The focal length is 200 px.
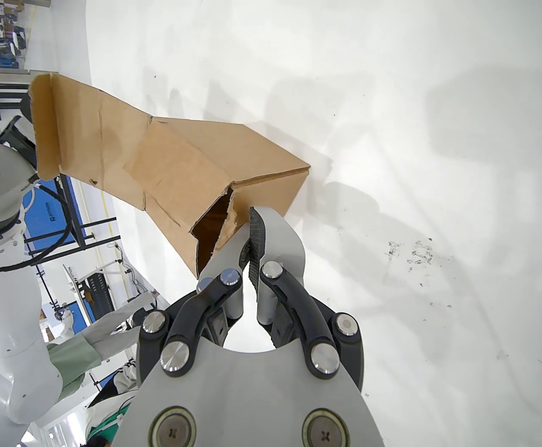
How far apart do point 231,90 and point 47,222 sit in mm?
4307

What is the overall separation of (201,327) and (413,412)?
7.82 inches

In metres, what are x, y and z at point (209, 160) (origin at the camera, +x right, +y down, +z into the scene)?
(-0.026, -0.029, 0.103)

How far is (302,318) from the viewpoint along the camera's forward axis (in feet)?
0.221

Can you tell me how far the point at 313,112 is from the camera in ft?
0.450

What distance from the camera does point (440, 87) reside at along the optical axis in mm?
92

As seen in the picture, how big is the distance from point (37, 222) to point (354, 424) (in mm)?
4424

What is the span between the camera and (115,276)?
3.054 meters

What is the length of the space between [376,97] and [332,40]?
45mm

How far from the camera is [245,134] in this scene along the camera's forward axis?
156 mm

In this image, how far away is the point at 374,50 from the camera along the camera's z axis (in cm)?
10.5

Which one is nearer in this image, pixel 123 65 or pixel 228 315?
pixel 228 315

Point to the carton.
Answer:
(170, 177)

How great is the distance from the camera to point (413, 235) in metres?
0.119

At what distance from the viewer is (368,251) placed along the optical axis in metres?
0.139

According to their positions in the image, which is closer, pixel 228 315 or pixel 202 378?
pixel 202 378

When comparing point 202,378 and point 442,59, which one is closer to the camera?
point 202,378

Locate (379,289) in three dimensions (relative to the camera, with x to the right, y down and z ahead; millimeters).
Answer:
(83, 50, 141)
